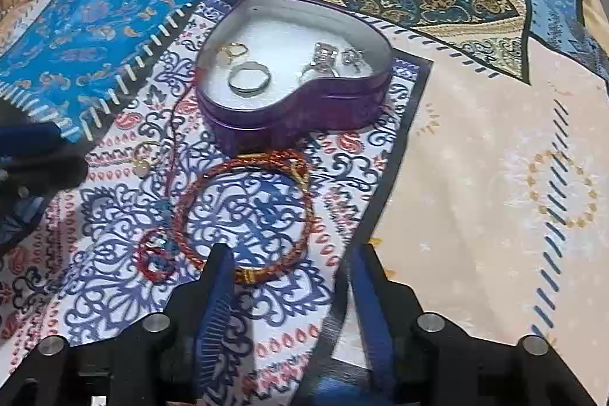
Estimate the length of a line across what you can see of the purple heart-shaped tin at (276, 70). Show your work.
Physical span ≈ 9.7 cm
Edges: (193, 82), (393, 55)
Span in pixels = √((393 − 193)² + (82 − 55)²) = 202 px
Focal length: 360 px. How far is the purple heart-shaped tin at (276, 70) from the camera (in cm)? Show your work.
Distance from the camera = focal length × physical span ÷ span in pixels = 360 × 9.7 ÷ 202 = 17.3 cm
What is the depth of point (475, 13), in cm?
24.8
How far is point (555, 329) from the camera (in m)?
0.120
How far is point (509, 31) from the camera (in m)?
0.243
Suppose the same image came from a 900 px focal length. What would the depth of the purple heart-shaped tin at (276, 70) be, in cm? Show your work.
Distance from the camera = focal length × physical span ÷ span in pixels = 900 × 9.7 ÷ 202 = 43.2 cm
